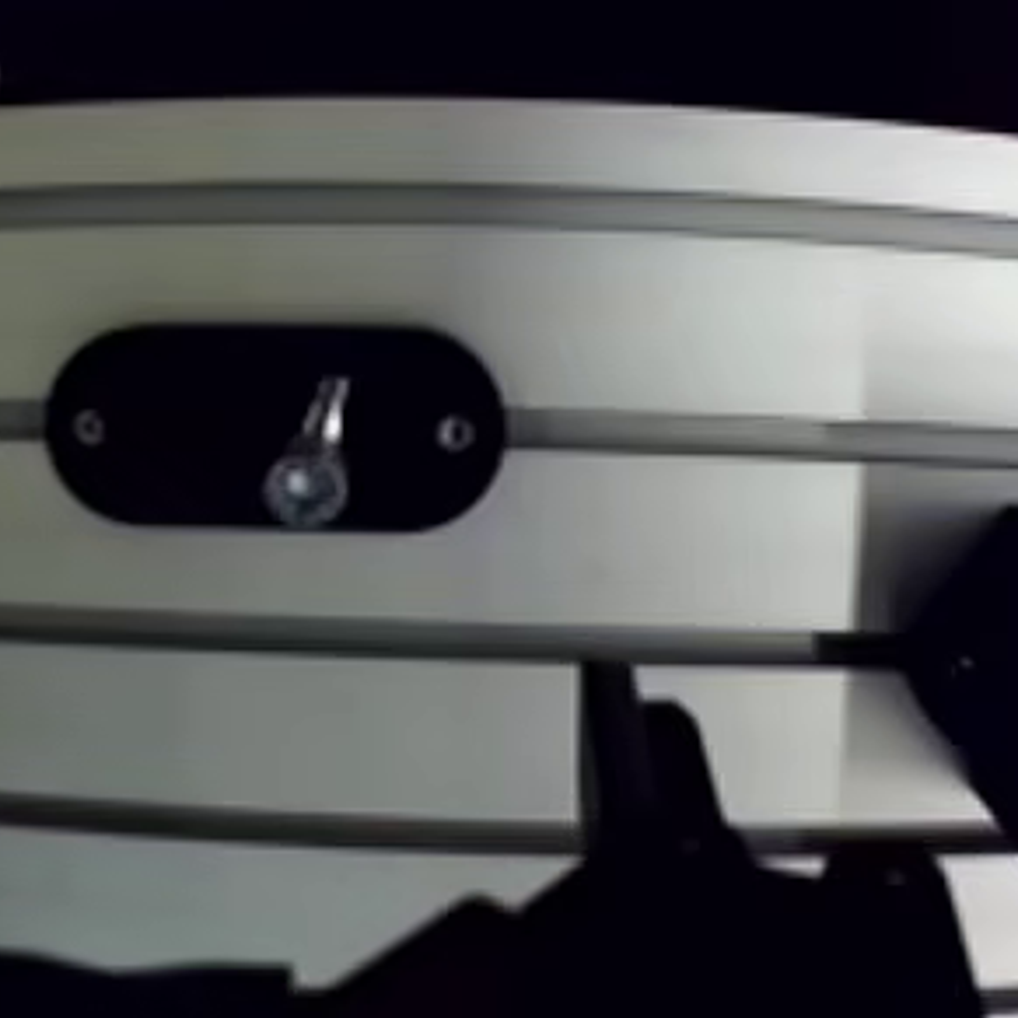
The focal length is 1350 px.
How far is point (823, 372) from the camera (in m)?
0.298
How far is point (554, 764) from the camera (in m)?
0.319
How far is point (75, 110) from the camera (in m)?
0.288
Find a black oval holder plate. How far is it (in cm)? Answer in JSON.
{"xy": [180, 400], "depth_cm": 28.9}
